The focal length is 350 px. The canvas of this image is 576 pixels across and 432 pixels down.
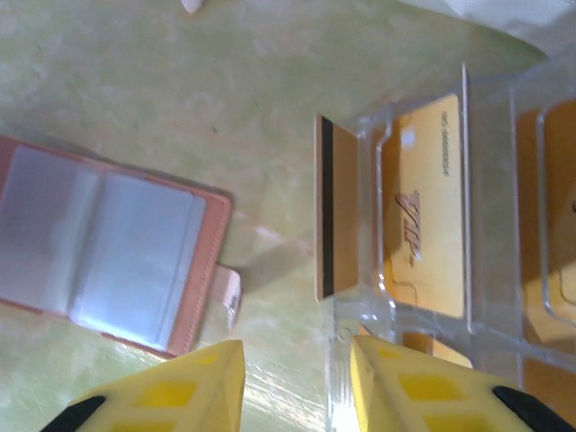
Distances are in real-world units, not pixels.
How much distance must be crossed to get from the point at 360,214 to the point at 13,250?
220mm

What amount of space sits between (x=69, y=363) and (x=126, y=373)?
0.132 ft

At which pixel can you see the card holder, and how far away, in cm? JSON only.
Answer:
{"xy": [108, 261], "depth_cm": 21.6}

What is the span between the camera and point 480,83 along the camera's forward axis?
0.199m

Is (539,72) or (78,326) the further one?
(78,326)

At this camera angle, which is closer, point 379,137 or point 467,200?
point 467,200

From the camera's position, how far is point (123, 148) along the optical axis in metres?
0.225

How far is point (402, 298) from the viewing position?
0.161 meters

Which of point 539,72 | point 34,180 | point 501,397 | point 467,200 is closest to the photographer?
point 501,397

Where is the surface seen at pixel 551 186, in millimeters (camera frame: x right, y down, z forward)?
(104, -12, 139)

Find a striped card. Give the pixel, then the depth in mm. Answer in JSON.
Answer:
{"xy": [326, 220], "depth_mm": 167}

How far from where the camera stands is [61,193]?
0.218 m

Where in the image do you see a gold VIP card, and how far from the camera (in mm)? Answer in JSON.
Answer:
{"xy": [423, 207], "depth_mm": 151}

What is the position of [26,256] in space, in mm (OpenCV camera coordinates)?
(-168, 26, 221)

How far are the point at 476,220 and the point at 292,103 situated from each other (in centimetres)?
12.5

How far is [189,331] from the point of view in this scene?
21.5cm

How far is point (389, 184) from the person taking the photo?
0.171 metres

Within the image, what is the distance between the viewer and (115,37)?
228 mm

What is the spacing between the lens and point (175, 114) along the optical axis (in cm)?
22.1

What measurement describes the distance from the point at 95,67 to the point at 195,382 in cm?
23.3
